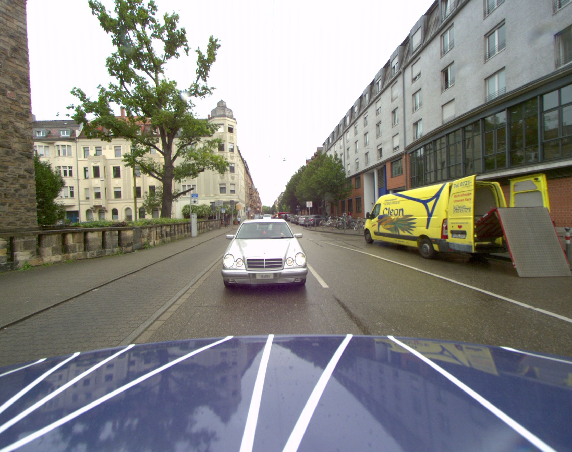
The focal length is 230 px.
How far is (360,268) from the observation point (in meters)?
7.41

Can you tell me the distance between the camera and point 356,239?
15.3m

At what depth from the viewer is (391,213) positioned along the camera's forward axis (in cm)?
1006

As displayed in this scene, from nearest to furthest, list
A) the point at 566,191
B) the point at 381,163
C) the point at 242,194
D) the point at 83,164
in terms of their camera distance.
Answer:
1. the point at 566,191
2. the point at 381,163
3. the point at 83,164
4. the point at 242,194

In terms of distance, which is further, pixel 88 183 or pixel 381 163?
pixel 88 183

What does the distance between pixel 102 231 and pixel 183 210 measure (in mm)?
30516

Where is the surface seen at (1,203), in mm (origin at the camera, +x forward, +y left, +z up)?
(7890, 10479, 846)

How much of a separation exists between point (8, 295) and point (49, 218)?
10842mm

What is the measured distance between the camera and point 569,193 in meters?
11.7

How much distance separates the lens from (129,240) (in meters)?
9.27

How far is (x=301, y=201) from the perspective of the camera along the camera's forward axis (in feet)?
192

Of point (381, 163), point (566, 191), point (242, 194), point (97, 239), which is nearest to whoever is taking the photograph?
point (97, 239)

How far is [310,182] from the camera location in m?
41.7

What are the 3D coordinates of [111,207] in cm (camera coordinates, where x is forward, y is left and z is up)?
(3850, 3033, 326)

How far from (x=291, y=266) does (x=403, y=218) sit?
6520 mm

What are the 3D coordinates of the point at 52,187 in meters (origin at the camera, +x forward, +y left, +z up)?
(11.98, 12.89, 2.10)

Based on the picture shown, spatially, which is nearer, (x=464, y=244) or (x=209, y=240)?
(x=464, y=244)

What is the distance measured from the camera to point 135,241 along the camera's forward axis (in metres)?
10.3

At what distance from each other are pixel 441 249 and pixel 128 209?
149 ft

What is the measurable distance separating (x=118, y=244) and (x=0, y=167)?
491 cm

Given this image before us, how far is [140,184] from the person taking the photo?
3871cm

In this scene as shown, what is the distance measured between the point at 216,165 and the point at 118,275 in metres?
20.6

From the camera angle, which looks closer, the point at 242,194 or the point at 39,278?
the point at 39,278
